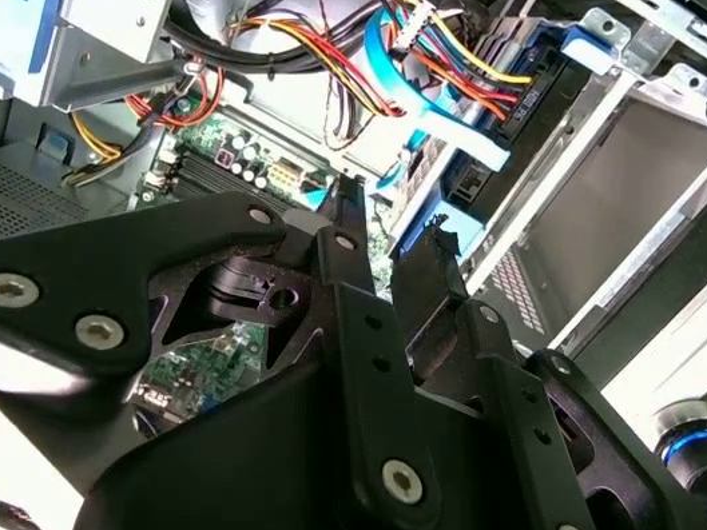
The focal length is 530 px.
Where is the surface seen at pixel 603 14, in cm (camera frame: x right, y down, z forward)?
(8.3, -8.3, 17.3)

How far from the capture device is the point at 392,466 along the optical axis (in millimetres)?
65

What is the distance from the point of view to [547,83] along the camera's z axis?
0.623ft

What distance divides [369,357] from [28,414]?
1.82 inches

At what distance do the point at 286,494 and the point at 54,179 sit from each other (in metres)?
0.369

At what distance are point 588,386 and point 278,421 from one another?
7.5cm

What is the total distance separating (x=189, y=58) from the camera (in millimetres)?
303

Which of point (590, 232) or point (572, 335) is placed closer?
point (572, 335)

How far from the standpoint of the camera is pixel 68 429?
0.065 metres

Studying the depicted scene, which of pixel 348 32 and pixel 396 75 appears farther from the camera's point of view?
pixel 348 32

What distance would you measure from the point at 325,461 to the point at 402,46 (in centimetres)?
15.0

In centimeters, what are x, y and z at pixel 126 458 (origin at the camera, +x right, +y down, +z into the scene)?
(-2.6, 2.2, 6.0)

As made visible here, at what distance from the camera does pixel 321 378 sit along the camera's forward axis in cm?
8.3

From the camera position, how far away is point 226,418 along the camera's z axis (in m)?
0.069

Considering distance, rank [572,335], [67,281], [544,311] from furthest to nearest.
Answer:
[544,311] → [572,335] → [67,281]

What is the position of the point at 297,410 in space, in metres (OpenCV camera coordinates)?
(-0.008, 0.021, 0.076)

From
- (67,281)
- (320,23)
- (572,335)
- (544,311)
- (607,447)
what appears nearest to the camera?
(67,281)

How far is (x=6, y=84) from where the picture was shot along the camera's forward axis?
19.8 cm

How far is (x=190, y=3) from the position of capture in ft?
0.914

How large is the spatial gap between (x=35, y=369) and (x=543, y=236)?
1.056 feet

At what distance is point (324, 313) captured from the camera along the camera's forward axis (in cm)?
9.5

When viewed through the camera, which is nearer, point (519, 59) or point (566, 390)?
point (566, 390)

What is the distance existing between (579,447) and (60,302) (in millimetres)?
97
